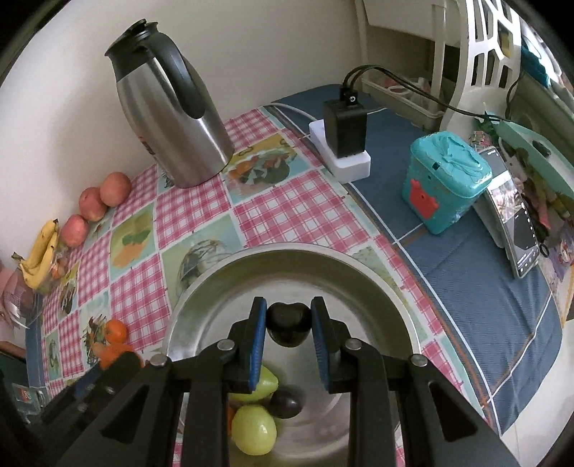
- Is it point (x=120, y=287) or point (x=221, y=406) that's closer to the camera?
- Point (x=221, y=406).
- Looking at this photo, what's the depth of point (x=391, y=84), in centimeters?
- Approx. 34.3 centimetres.
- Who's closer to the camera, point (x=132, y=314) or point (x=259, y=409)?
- Point (x=259, y=409).
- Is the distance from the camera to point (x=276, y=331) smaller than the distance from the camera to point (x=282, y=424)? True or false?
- True.
